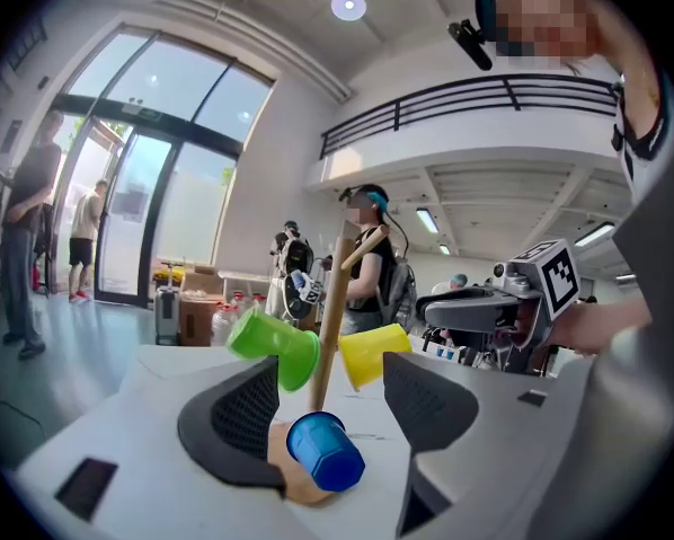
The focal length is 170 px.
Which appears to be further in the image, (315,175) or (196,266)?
(315,175)

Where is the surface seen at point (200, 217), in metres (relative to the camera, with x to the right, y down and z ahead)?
(-1.972, -0.768, 1.993)

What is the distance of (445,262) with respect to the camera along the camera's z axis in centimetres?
512.6

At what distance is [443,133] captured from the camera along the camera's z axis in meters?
1.31

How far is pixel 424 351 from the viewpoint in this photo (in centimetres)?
138.1

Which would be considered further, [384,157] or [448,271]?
[448,271]

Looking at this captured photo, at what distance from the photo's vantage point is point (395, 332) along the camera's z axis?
0.19 m

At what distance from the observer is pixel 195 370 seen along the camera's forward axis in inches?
11.96

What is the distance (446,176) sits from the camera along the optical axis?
2.05 meters

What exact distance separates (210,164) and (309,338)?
9.998ft

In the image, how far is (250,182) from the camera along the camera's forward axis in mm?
2221

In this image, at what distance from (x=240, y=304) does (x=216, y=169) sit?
2054 mm

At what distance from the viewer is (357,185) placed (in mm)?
2963

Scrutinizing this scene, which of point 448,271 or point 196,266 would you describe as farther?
point 448,271

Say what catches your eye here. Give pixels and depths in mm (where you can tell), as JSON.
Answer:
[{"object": "mug tree", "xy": [335, 311], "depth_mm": 171}, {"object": "green cup", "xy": [272, 343], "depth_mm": 141}, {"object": "blue cup", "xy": [326, 449]}, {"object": "yellow cup", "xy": [371, 351], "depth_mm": 174}]

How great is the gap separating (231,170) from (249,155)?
15.01 inches

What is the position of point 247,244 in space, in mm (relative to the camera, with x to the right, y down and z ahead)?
(-1342, -390, 2356)

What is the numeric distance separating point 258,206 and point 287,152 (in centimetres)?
112.8
